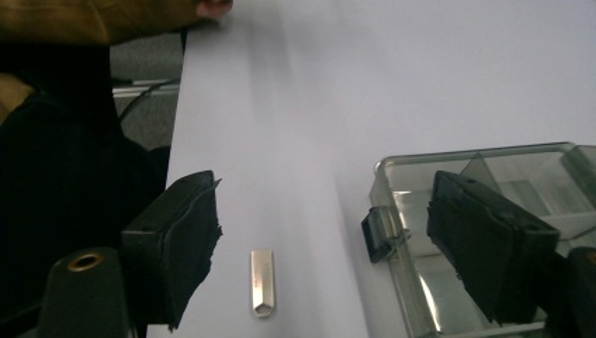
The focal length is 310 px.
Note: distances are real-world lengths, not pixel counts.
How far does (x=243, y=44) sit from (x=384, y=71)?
0.472 ft

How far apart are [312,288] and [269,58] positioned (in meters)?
0.219

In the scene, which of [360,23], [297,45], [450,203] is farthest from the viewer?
[360,23]

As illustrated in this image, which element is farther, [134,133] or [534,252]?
[134,133]

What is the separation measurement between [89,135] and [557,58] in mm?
452

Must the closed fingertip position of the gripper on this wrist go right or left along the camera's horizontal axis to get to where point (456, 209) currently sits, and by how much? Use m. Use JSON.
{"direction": "right", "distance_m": 0.036}

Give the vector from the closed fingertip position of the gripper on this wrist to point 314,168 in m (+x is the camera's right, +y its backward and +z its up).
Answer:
(0.004, -0.117, 0.007)

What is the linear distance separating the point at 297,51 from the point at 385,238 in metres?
0.216

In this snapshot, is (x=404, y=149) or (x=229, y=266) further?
(x=404, y=149)

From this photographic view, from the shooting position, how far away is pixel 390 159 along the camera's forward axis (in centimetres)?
18.4

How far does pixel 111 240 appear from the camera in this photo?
0.197 m

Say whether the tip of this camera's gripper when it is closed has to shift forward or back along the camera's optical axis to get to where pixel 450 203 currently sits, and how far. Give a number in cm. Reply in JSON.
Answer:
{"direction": "back", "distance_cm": 2.4}

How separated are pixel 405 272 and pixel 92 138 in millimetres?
253

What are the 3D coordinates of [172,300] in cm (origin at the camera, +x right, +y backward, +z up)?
(-2.8, -6.7, -2.9)

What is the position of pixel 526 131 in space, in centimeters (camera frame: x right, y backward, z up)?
(19.3, -25.6, 3.1)

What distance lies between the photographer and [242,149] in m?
0.237

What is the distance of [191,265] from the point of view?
7.7 centimetres

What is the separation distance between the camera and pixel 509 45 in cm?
32.5

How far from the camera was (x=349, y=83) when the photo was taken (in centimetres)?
28.3

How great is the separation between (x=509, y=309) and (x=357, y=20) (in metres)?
0.341

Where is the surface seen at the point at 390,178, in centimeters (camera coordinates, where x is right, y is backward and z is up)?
(6.0, -19.7, -0.6)

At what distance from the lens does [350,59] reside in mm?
303

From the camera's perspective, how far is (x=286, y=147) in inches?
9.43

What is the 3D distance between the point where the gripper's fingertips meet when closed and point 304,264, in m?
0.092

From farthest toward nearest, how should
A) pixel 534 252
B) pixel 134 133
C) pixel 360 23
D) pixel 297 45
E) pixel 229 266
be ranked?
pixel 134 133 > pixel 360 23 > pixel 297 45 > pixel 229 266 > pixel 534 252

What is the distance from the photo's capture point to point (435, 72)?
0.296 metres
